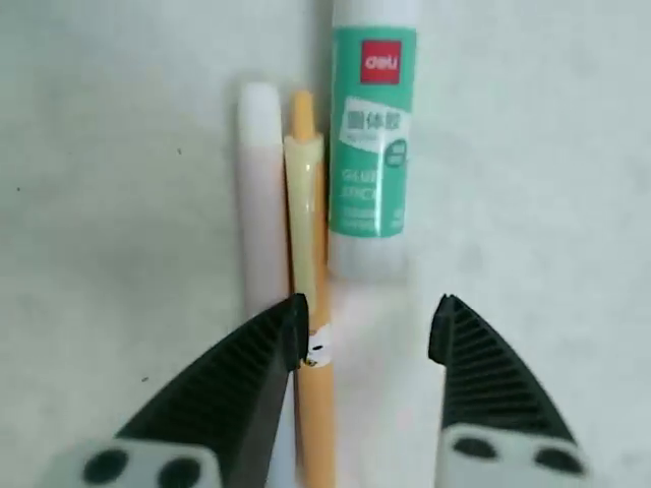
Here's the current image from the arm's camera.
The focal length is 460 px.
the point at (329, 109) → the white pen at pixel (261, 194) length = 3 cm
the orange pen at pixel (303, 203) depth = 12 cm
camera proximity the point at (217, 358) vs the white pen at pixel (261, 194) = the point at (217, 358)
